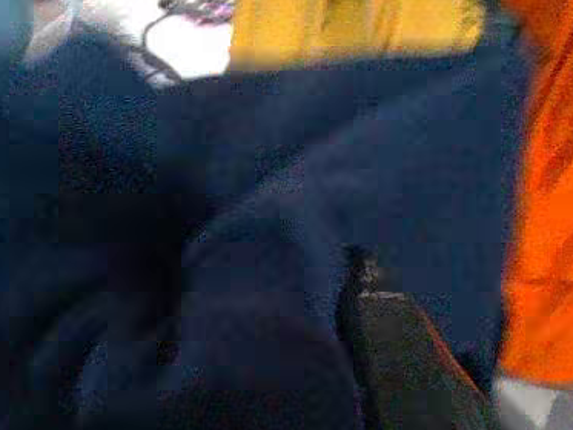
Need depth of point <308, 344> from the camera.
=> 6.6 cm.
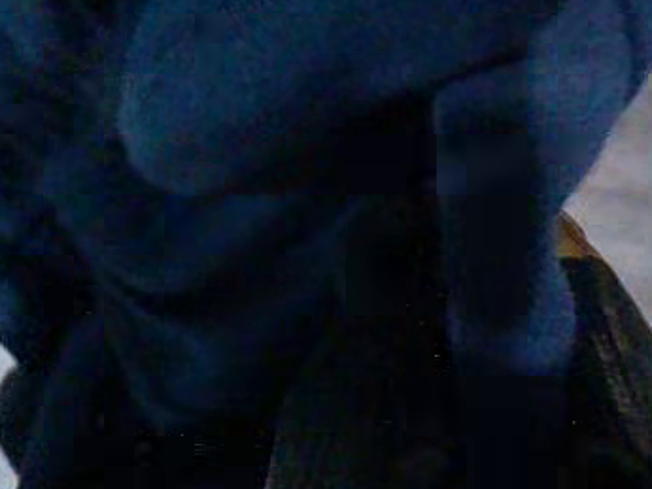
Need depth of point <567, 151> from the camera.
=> 6.2 cm.
